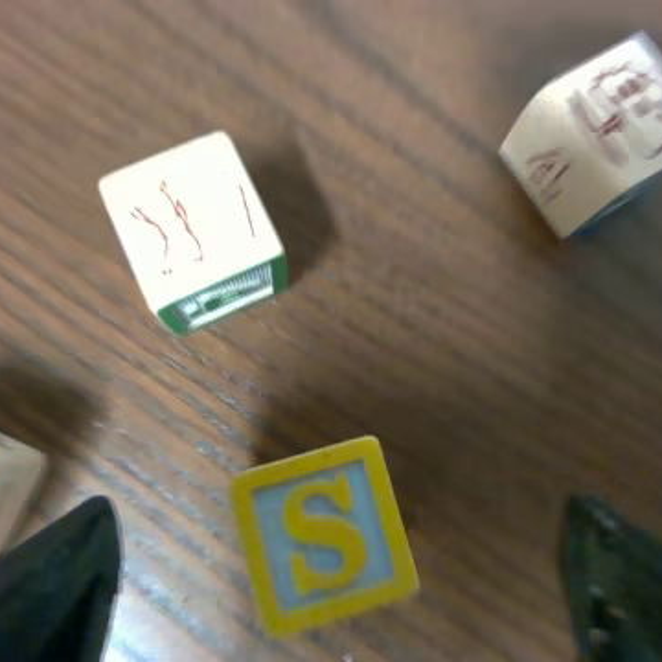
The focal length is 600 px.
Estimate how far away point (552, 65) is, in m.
0.17
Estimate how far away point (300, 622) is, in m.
0.11
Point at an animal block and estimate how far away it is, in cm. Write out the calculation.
Pixel: (615, 120)
Edge pixels: (562, 75), (640, 185)
Span in pixels = √((640 − 562)² + (185 − 75)²) = 135 px
True span ≈ 3.1 cm
Distance = focal length × true span / span in pixels = 600 × 3.1 / 135 = 13.8 cm
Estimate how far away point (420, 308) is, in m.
0.15
